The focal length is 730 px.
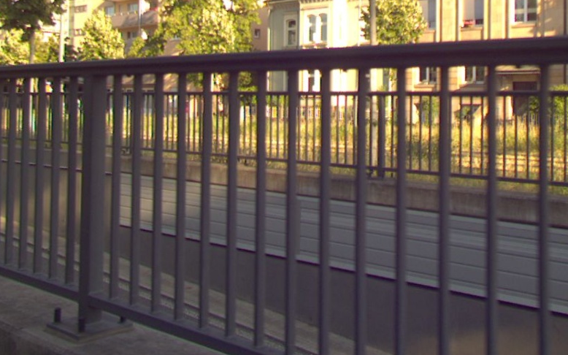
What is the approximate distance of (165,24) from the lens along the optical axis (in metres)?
65.6

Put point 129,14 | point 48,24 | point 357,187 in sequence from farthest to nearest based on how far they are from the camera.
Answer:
point 129,14 → point 48,24 → point 357,187

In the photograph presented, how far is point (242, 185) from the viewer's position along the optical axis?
32.2 ft

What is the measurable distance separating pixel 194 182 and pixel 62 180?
11.3 ft

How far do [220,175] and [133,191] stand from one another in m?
1.99

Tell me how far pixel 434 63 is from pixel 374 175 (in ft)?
131

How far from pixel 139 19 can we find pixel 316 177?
2455 inches

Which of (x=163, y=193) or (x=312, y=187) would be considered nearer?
(x=312, y=187)

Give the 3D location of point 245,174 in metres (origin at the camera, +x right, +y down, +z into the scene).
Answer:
(-0.50, -0.04, 9.72)

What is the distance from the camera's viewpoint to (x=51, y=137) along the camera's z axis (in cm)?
1346

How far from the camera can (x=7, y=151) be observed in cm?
1406

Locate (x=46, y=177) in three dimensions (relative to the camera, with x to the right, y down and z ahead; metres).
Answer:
(-4.18, -0.03, 13.13)

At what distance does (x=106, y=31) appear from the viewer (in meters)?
39.8

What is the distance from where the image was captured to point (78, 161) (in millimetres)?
12443

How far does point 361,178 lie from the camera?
8.37 metres

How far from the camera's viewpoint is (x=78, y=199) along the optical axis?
40.9 ft

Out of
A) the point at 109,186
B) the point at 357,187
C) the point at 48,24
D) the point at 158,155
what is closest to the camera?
the point at 357,187

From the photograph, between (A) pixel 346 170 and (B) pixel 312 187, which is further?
(A) pixel 346 170

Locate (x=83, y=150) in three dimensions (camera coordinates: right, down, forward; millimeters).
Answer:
(-3634, -498, 13434)

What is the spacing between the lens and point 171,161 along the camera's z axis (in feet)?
35.4

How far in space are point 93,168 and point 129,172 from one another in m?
0.87

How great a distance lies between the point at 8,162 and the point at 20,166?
0.61 meters

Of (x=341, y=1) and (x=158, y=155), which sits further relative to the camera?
(x=341, y=1)
